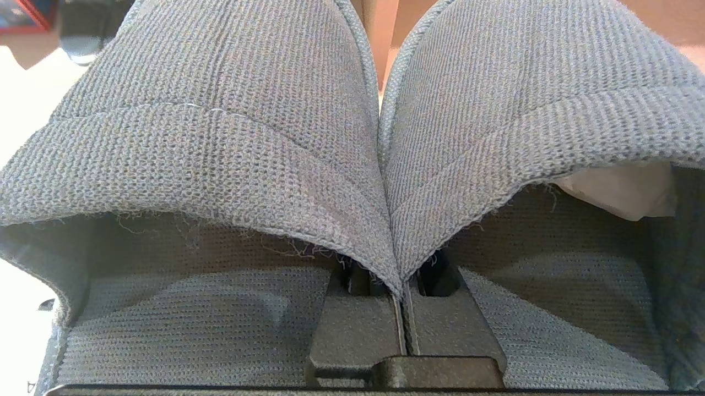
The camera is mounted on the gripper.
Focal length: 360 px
- How far does the camera sit from the spot at pixel (54, 39)? Tell me briefly.
- About 708 mm.
- Report the point-to-point distance between the spot at pixel (85, 23) and the spot at pixel (54, 94). Answer in a sentence.
- I'd say 169 mm.
- How far into the scene is the spot at pixel (26, 73), counting from the camera? Answer in a sentence.
- It's 687 mm away.
- From this vantage point, how far off is the spot at pixel (54, 94)? Tell me briefly.
- Maybe 739 mm.
- Camera-to-spot at pixel (87, 20) range? Answer in a sentence.
- The spot at pixel (87, 20) sits about 692 mm away.
- Give me the range from the camera to the spot at pixel (85, 23). Tell me briefly.
- Approximately 689 mm.
